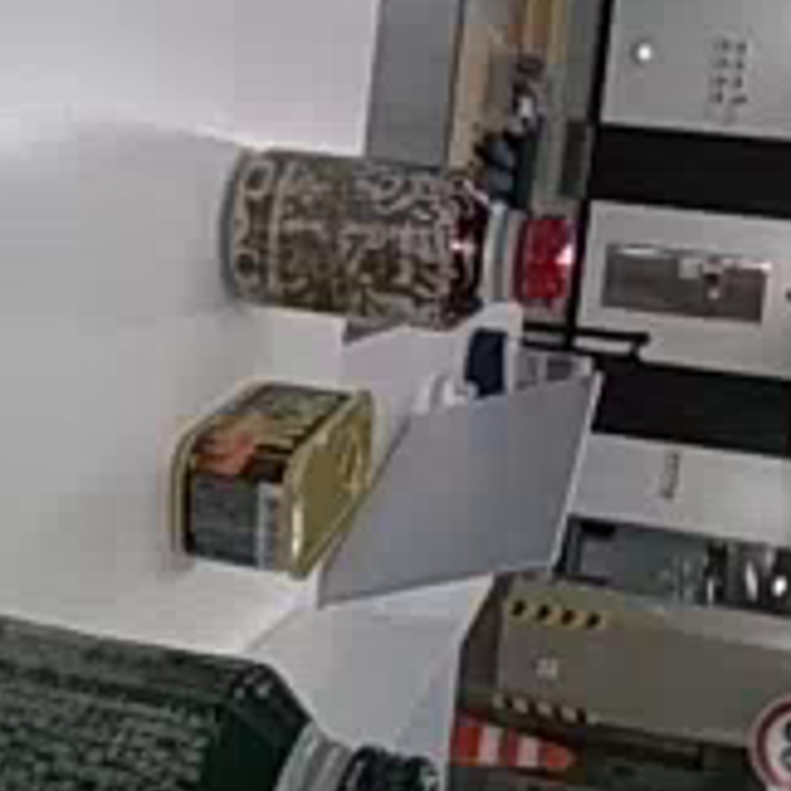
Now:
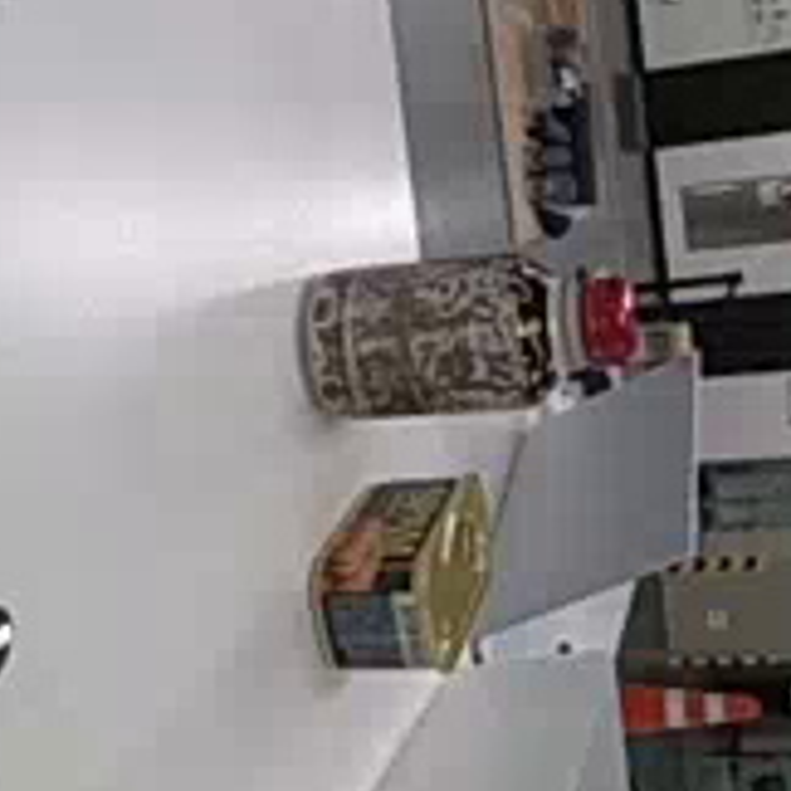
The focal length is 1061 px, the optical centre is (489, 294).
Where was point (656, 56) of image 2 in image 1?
[613, 110]
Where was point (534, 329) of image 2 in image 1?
[469, 248]
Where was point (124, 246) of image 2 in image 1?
[70, 29]
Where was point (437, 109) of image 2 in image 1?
[392, 102]
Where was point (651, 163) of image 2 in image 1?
[585, 213]
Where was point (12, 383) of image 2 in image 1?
out of view
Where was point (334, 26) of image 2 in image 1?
out of view
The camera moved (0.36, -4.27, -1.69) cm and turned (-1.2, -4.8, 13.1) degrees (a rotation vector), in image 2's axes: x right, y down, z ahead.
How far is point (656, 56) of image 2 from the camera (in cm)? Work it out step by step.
Same point in image 1: (613, 110)
Lens distortion: small
Without the rotation = (613, 110) rotated by (1.2, 4.8, -13.1) degrees = (656, 51)
Shift in y = 51 - 56 = -5 px, too small to triangulate
Depth ≈ 1059.4 cm
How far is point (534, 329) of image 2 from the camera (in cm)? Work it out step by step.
Same point in image 1: (469, 248)
Lens distortion: small
Without the rotation = (469, 248) rotated by (1.2, 4.8, -13.1) degrees = (545, 221)
Shift in y = 221 - 329 = -108 px
Pixels from centre = 221 - 294 = -73 px
Depth = (focal length * move down - pixels from centre * move ahead) / shift = (1061 * (-4.27) - (-73) * (-1.69)) / (-108) = (-4530.47 - 123.37) / (-108) = -4653.84 / (-108) = 43.1 cm
